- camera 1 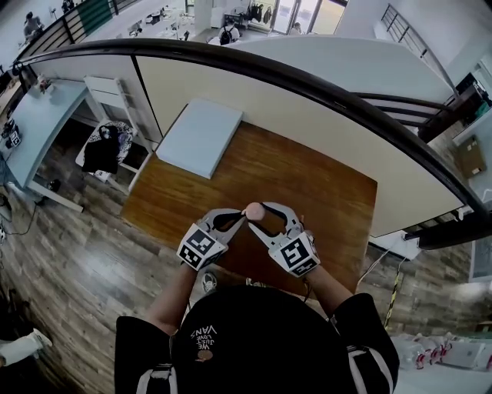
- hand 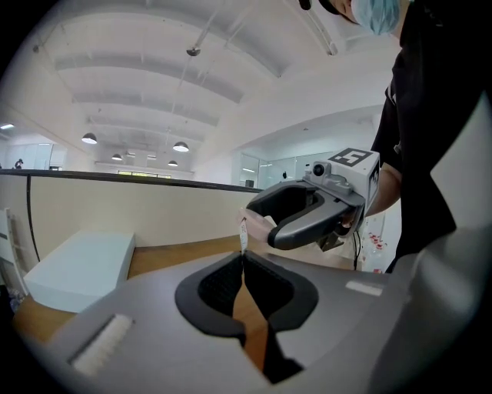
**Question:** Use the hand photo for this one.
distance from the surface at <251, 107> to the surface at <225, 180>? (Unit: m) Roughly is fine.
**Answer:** 2.4 m

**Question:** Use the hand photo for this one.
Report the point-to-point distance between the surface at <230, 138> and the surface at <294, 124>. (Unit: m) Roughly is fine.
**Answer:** 2.2 m

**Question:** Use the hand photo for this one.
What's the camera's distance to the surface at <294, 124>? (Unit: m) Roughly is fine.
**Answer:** 1.8 m

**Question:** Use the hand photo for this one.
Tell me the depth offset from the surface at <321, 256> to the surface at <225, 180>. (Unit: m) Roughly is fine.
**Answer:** 3.5 m

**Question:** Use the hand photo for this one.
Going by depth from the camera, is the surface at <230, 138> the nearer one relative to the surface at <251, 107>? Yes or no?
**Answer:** no

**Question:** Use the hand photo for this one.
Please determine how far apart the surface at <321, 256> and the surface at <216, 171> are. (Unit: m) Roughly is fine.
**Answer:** 4.3 m

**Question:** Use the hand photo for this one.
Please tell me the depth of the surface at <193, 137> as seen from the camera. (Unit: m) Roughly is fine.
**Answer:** 4.7 m

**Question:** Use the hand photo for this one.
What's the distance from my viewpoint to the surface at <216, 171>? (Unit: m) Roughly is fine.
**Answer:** 4.4 m

